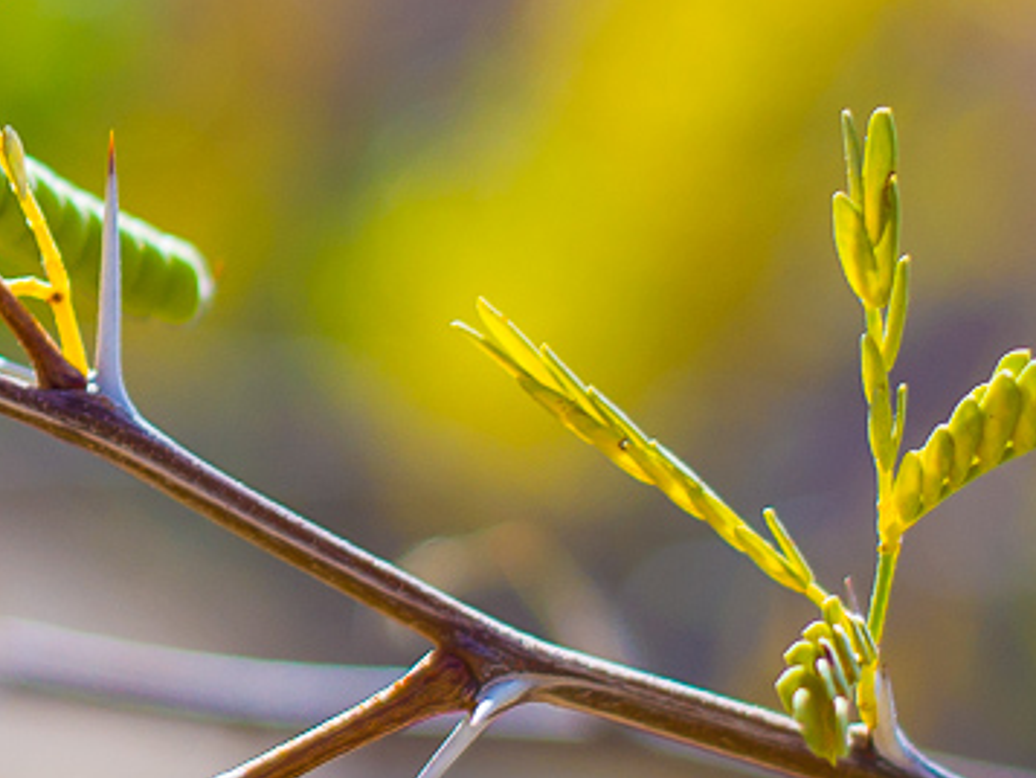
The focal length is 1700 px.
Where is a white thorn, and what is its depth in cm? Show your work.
Position in the image: (111, 297)
Edge pixels: (108, 149), (114, 404)
Size in the image = √((114 - 108)² + (404 - 149)²) = 255 px
True size ≈ 1.3 cm
Distance = focal length × true size / size in the image = 1700 × 1.3 / 255 = 8.7 cm
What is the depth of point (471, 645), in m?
0.089
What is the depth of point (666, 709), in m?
0.090
